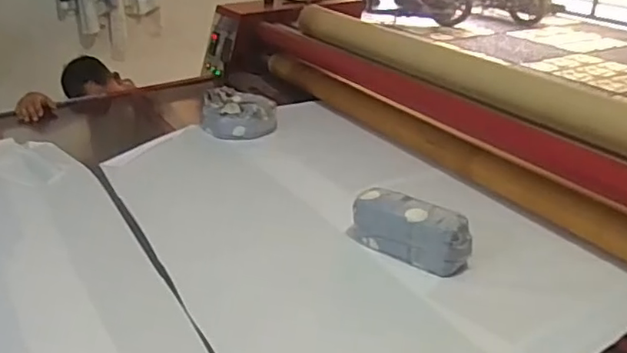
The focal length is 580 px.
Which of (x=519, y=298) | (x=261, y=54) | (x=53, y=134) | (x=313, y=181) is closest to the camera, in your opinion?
(x=519, y=298)

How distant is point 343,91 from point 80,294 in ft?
4.304

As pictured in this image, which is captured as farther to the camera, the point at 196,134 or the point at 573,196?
the point at 196,134

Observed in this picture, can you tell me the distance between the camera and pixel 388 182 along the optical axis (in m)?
1.441

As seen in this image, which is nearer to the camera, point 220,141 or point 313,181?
point 313,181

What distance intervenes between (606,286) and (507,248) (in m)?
0.193

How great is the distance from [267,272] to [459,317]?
40.0 centimetres

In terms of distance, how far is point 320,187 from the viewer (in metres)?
1.503

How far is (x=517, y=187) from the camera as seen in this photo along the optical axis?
151.0 cm

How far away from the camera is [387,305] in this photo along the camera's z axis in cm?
114.6

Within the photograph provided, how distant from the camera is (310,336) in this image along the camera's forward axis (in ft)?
3.689

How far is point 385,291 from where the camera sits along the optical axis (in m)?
1.174

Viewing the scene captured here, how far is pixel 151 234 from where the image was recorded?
4.251ft

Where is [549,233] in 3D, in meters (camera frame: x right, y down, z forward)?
(0.531, 0.128, 1.352)

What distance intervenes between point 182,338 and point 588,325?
72.3 centimetres

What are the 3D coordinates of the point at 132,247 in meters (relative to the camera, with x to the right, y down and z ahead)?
(-0.396, 0.155, 1.235)

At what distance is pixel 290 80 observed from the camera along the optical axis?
2331mm

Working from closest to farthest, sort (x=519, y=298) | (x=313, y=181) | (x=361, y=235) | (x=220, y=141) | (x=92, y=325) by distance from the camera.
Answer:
(x=92, y=325) → (x=519, y=298) → (x=361, y=235) → (x=313, y=181) → (x=220, y=141)

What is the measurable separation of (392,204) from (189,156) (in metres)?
0.693

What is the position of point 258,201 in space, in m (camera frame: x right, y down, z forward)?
(-0.142, 0.063, 1.472)

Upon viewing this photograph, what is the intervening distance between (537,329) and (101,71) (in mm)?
1782

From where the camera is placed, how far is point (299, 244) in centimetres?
131.4

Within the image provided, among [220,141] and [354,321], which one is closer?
[354,321]
